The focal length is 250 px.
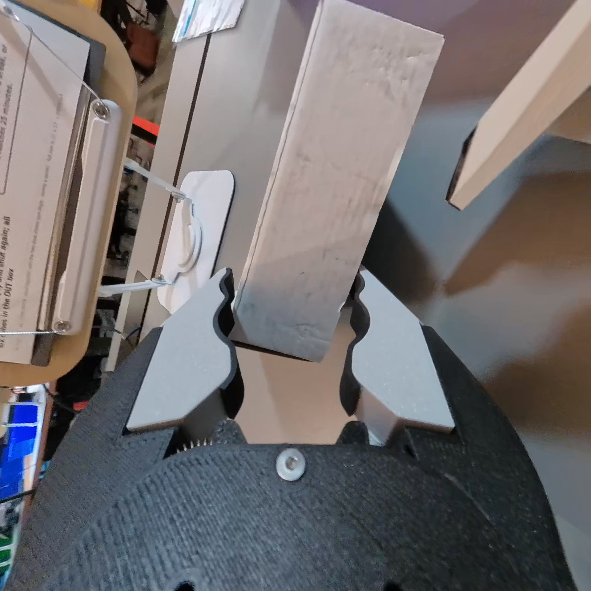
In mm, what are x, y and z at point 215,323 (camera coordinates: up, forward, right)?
(-10, 93, -30)

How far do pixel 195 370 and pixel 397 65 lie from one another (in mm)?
139

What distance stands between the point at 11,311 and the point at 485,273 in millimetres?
364

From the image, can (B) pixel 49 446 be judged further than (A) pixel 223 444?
Yes

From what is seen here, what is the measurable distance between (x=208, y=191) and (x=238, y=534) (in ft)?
1.263

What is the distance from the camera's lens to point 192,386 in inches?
2.74

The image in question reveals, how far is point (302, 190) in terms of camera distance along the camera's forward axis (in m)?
0.112

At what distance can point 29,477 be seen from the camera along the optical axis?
154.1 cm

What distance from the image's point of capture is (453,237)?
5.93 inches

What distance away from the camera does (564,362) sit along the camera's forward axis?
0.115 m

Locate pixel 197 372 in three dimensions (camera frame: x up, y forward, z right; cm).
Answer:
(-2.3, 7.4, -2.9)

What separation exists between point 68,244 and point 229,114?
0.266 meters

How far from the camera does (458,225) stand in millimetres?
149

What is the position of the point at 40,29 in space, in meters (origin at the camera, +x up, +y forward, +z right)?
(0.201, 0.188, -0.193)

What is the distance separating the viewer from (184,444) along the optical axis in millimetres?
61

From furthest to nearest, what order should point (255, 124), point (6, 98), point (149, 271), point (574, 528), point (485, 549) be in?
point (149, 271) → point (255, 124) → point (6, 98) → point (574, 528) → point (485, 549)

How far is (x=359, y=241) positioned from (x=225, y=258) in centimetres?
23.4

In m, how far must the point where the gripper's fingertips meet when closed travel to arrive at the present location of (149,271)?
0.450

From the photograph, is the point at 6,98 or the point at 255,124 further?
the point at 255,124

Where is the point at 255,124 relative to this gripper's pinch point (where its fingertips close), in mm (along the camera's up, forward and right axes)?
(193, 148, -48)

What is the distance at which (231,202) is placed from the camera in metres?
0.320

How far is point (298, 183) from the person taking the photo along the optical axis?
112mm

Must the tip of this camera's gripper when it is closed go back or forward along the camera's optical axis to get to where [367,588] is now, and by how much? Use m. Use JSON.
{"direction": "back", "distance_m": 0.116}

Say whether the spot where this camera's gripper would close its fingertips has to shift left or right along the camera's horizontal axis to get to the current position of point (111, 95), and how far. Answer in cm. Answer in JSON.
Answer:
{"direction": "left", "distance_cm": 15.9}

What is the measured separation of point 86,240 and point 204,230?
0.151 meters

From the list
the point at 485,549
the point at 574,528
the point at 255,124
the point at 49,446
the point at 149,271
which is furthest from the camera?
the point at 49,446

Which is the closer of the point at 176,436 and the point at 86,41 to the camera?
the point at 176,436
